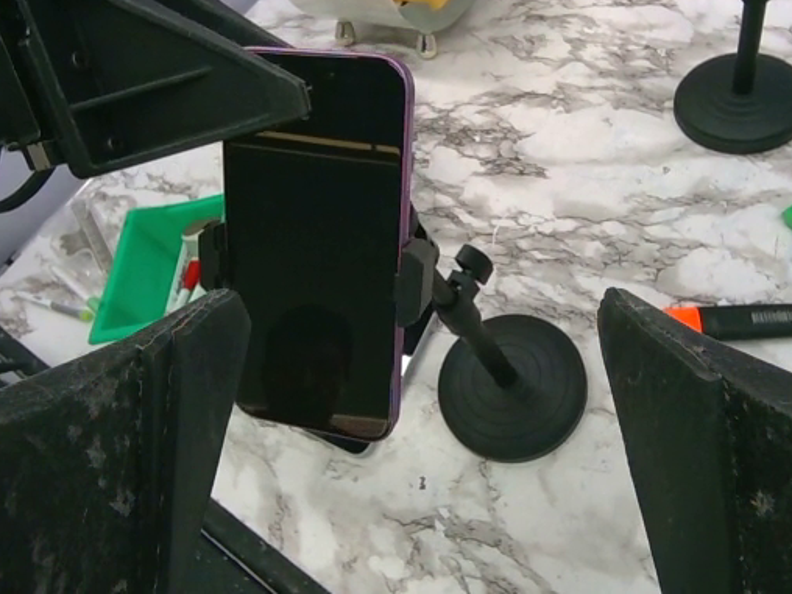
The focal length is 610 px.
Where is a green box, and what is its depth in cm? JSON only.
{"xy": [137, 286], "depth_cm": 56.9}
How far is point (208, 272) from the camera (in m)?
0.23
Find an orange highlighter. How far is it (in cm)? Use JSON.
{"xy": [783, 320], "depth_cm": 42.3}
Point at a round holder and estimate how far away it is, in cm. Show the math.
Pixel: (519, 423)
Opposite edges: (438, 388), (586, 388)
Apparent size = 586 - 438 = 148 px
Physical size ~ 11.1 cm
Depth = focal length * physical size / apparent size = 610 * 11.1 / 148 = 45.8 cm
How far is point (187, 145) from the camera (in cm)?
20.8
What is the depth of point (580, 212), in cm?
53.6
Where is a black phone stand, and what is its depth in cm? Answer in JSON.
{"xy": [512, 382], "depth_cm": 44.8}
